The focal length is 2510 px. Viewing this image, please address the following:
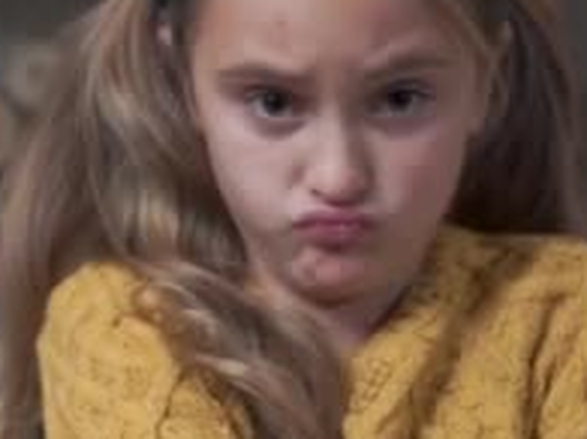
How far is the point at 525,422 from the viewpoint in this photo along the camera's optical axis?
119cm

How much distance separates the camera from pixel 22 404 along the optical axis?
4.43 ft

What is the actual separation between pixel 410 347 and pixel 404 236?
0.07 metres

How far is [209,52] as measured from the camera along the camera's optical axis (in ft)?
3.79

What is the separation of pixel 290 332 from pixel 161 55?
0.16m

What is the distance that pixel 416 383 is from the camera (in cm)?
119

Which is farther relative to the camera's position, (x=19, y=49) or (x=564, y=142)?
(x=19, y=49)

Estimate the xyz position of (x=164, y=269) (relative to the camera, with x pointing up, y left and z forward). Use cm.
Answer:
(-2, 6, 121)

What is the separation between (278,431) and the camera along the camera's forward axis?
3.84 ft

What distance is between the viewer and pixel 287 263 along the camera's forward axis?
3.81ft

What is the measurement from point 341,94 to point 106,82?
19 cm

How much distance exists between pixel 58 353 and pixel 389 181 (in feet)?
0.63

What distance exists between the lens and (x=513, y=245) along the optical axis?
127 centimetres

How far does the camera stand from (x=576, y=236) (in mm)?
1332

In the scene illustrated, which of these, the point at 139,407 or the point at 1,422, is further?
the point at 1,422

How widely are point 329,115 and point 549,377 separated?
0.62 ft

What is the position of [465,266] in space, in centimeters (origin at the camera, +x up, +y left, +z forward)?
(-2, -9, 124)

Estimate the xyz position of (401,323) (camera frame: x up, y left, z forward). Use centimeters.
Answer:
(-5, -5, 120)

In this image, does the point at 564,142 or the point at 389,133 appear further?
the point at 564,142

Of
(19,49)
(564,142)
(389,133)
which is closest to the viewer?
(389,133)

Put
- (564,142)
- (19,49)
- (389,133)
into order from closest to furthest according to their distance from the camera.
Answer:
(389,133), (564,142), (19,49)

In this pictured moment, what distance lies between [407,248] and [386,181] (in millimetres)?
48

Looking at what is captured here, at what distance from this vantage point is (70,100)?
1290 mm
